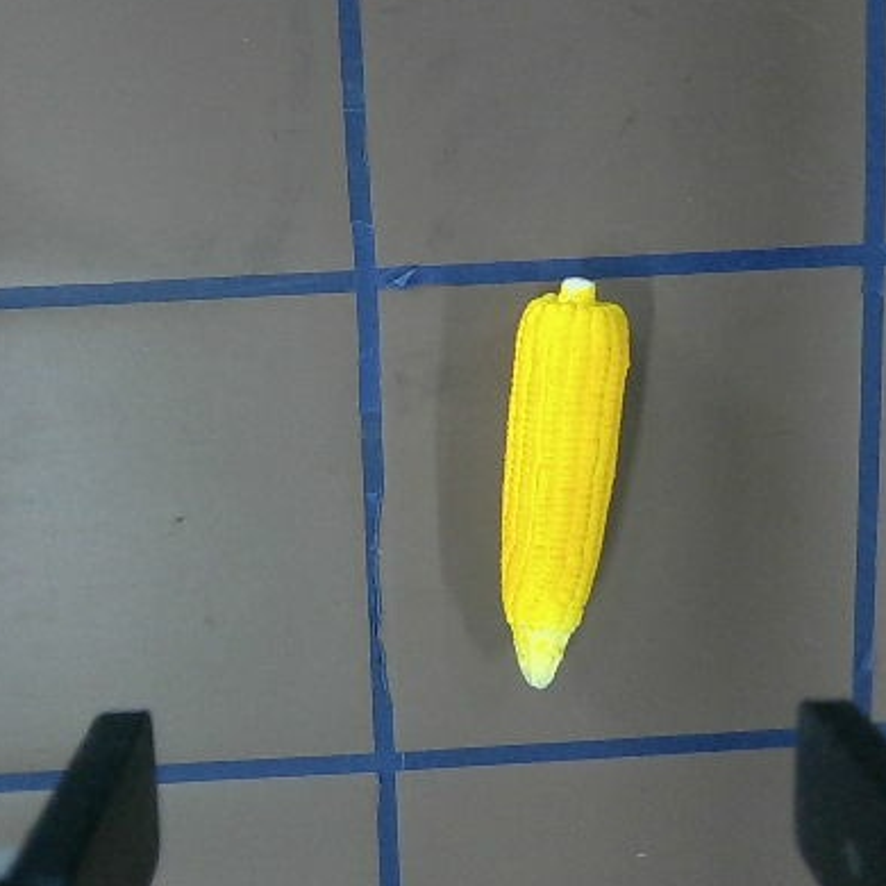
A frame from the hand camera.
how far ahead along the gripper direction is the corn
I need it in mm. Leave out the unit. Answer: 297
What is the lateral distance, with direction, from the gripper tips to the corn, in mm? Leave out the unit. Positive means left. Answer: -63
